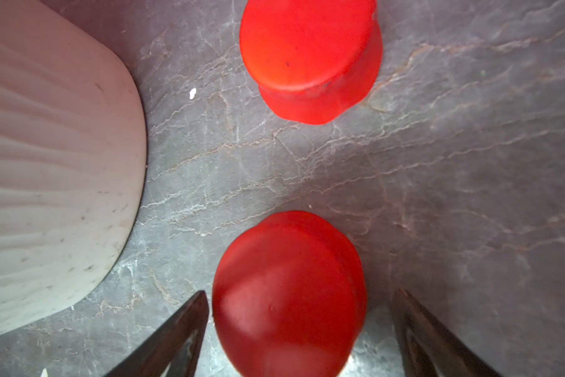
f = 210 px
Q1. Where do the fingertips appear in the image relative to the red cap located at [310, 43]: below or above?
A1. below

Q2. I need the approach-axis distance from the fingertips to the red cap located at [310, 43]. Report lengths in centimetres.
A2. approximately 4.4 centimetres

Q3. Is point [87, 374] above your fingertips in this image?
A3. no

